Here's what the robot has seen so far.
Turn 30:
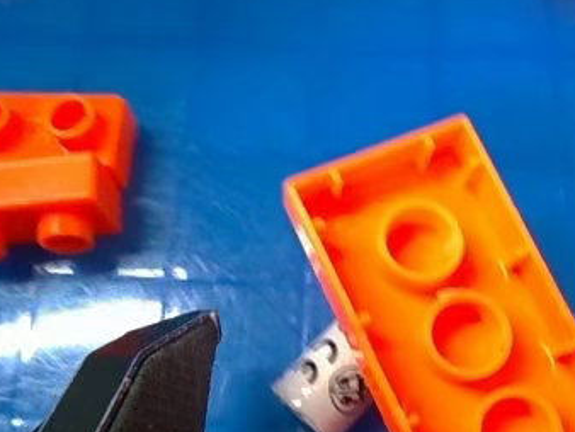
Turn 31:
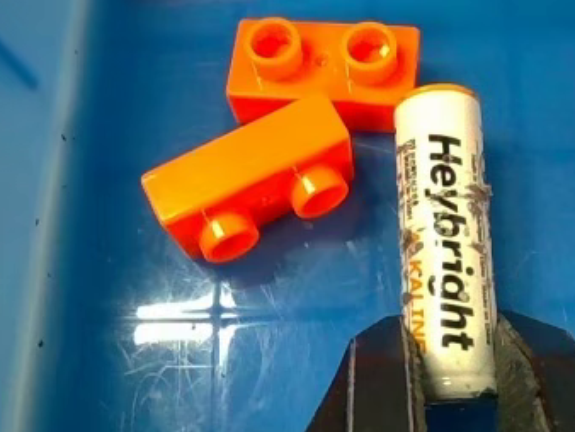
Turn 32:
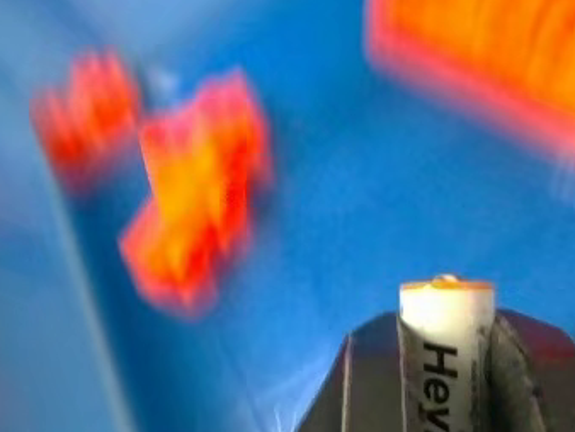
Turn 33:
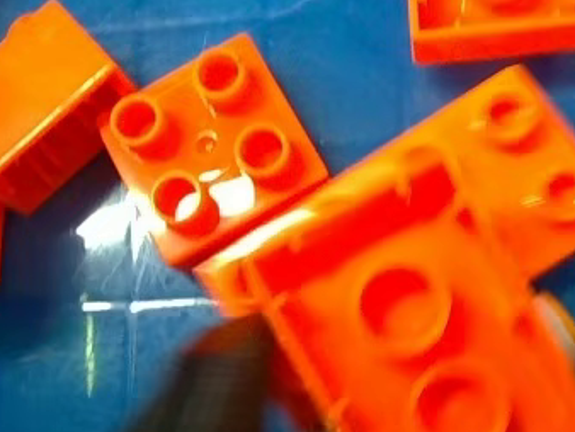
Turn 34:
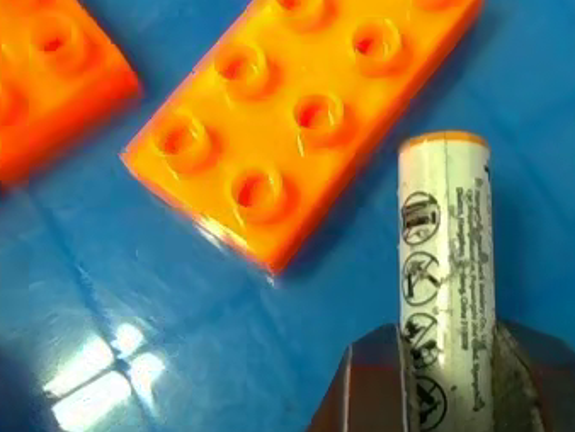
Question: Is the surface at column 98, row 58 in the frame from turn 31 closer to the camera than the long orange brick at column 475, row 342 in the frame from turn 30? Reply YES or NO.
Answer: NO

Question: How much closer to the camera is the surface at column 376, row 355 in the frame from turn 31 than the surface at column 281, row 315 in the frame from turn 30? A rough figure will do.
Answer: 5 centimetres

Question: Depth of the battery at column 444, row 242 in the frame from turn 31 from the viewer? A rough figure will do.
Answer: 10 centimetres

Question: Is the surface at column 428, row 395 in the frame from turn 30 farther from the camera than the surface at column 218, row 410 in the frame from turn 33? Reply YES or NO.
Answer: YES

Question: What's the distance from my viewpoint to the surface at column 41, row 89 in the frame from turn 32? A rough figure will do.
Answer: 23 centimetres

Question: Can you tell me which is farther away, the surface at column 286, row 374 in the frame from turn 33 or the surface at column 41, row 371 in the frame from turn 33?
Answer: the surface at column 41, row 371 in the frame from turn 33

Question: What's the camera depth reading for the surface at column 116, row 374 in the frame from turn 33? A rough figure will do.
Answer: 12 centimetres

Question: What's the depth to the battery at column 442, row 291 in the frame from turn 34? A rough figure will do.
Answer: 9 centimetres

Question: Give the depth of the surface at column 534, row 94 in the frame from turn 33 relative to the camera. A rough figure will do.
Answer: 11 centimetres

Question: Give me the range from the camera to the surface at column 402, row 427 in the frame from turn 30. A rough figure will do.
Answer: 9 centimetres

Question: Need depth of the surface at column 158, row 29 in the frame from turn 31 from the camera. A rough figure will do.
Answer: 15 centimetres

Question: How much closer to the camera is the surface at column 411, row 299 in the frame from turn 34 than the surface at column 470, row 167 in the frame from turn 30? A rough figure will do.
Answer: 2 centimetres

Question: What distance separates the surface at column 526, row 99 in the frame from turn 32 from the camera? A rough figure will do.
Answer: 16 centimetres

